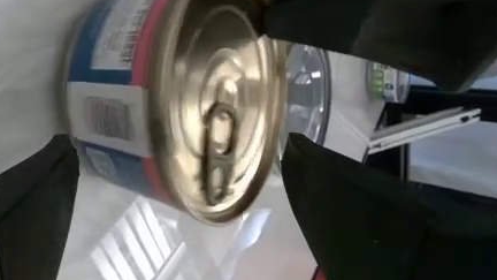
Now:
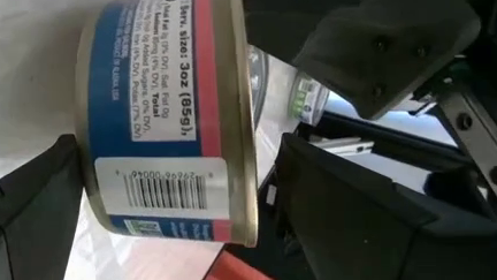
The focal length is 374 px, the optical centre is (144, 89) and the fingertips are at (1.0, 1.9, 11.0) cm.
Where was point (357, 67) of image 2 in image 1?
[427, 41]
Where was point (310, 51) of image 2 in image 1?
[366, 36]
